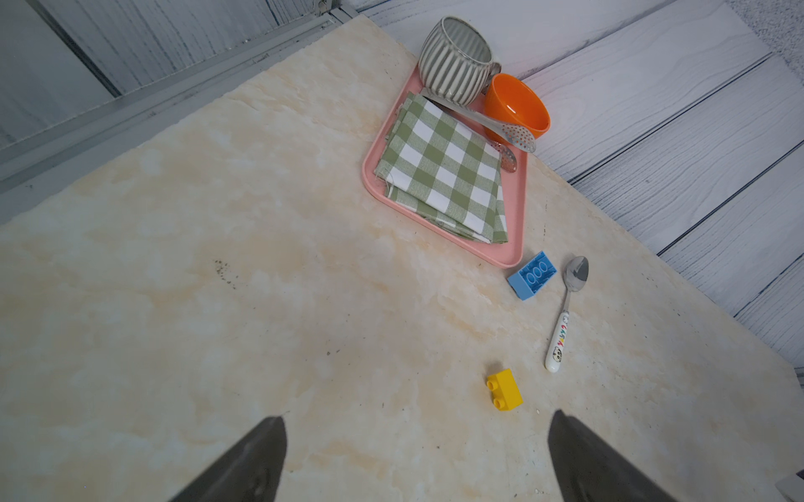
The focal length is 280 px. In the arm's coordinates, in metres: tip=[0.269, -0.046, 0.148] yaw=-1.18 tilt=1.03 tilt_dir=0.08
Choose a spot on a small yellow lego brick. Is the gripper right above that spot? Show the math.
Small yellow lego brick: pixel (501, 384)
Where the gripper would land: (324, 425)
Gap right in the picture ~ 0.158 m
Gap up in the picture ~ 0.033 m
Picture right, in the arm's axes = (cos(yaw), sin(yaw)) = (cos(-1.18), sin(-1.18)) = (0.381, -0.925)
Picture up, in the arm's axes = (-sin(yaw), cos(yaw)) = (0.925, 0.381)
Move = gap right * picture right + gap up * picture up = 0.158 * (0.381, -0.925) + 0.033 * (0.925, 0.381) = (0.091, -0.134) m
New position = tip + move = (0.269, -0.046) + (0.091, -0.134) = (0.360, -0.180) m
Distance to move = sqrt(0.091**2 + (-0.134)**2) = 0.162 m
Lined up (within 0.02 m)? 0.162 >= 0.02, so no
